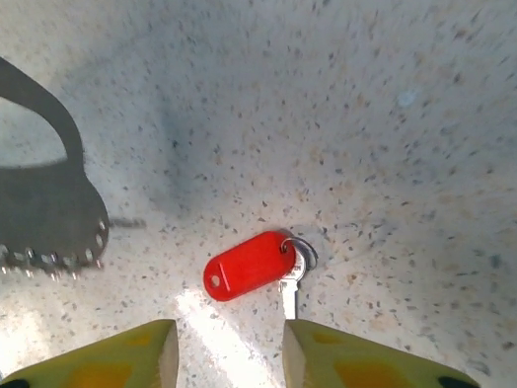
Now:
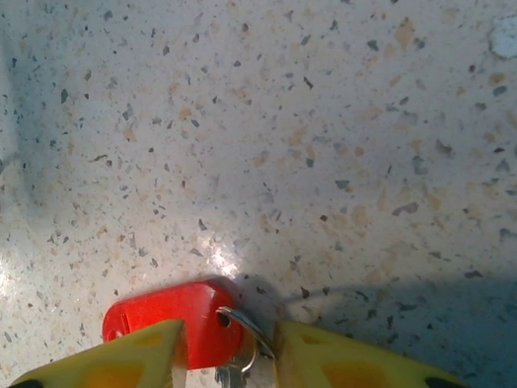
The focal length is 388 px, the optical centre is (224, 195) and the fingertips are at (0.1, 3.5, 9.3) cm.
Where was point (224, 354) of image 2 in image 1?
[284, 271]
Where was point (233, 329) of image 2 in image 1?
[288, 254]
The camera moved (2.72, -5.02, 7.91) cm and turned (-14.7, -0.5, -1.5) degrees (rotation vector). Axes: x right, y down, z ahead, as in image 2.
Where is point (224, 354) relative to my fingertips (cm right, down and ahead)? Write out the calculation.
Match in image 1: (284, 271)
Lens distortion: small
Corrected for the turn = (284, 271) rotated by (14.7, 0.5, 1.5) degrees = (286, 172)
Shift in y = 172 - 354 = -182 px
Pixels from centre = 172 - 195 = -23 px
Depth = (focal length * move down - pixels from centre * move ahead) / shift = (388 * (-5.02) - (-23) * 7.91) / (-182) = (-1947.76 - (-181.93)) / (-182) = -1765.83 / (-182) = 9.7 cm
Right of the camera = (x - centre x) * depth / focal length = (224 - 224) * 9.7 / 388 = 0.0 cm
Down from the camera = (y - centre y) * depth / focal length = (354 - 195) * 9.7 / 388 = 4.0 cm
Offset = (right, down, depth) - fingertips = (0.0, 4.0, 9.7) - (0.1, 3.5, 9.3) = (-0.1, 0.5, 0.4) cm
Is that point where the fingertips would close? yes
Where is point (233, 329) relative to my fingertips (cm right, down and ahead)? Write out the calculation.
Match in image 1: (288, 254)
Lens distortion: small
Corrected for the turn = (288, 254) rotated by (14.7, 0.5, 1.5) degrees = (291, 156)
Shift in y = 156 - 329 = -173 px
Pixels from centre = 156 - 195 = -39 px
Depth = (focal length * move down - pixels from centre * move ahead) / shift = (388 * (-5.02) - (-39) * 7.91) / (-173) = (-1947.76 - (-308.49)) / (-173) = -1639.27 / (-173) = 9.5 cm
Right of the camera = (x - centre x) * depth / focal length = (233 - 224) * 9.5 / 388 = 0.2 cm
Down from the camera = (y - centre y) * depth / focal length = (329 - 195) * 9.5 / 388 = 3.3 cm
Offset = (right, down, depth) - fingertips = (0.2, 3.3, 9.5) - (0.1, 3.5, 9.3) = (0.1, -0.2, 0.2) cm
Is that point where the fingertips would close? yes
